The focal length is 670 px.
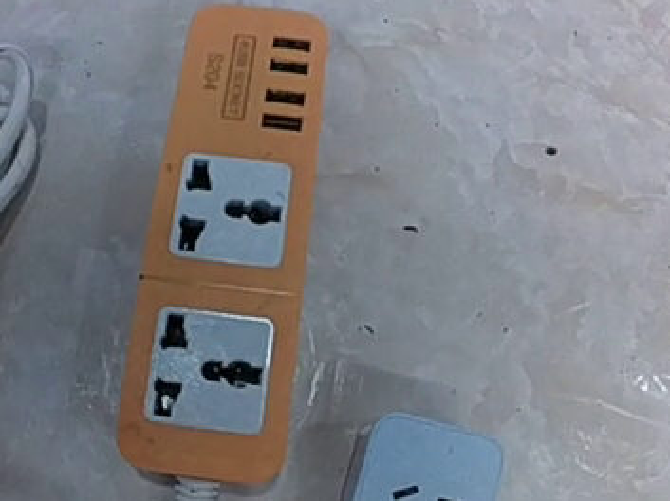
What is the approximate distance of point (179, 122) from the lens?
208mm

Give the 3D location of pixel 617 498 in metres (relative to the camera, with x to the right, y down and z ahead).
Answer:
(0.106, 0.091, 0.224)

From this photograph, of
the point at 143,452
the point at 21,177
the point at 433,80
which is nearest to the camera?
the point at 143,452

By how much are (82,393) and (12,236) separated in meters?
0.062

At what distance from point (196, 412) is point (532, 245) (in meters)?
0.140

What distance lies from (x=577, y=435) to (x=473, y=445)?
59 millimetres

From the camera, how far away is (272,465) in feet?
0.592

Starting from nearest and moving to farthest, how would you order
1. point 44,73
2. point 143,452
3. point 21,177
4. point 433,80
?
point 143,452
point 21,177
point 44,73
point 433,80

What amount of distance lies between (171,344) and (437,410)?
0.308 ft

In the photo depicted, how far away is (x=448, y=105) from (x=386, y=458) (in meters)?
0.142

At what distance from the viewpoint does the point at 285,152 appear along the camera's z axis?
211 millimetres

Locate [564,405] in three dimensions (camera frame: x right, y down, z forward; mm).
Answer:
(84, 56, 231)

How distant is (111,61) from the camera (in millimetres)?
246

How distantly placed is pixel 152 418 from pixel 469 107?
170mm

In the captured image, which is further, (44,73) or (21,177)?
(44,73)

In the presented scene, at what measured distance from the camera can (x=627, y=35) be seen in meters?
0.292

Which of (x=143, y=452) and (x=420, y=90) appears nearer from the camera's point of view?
(x=143, y=452)

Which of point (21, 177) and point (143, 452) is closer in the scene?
point (143, 452)

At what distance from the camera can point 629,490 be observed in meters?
0.225

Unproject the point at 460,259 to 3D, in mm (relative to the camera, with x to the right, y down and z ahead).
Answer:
(46, 3, 242)

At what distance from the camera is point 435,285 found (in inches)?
9.35

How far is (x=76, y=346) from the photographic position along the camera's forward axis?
212mm

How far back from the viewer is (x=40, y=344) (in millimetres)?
210
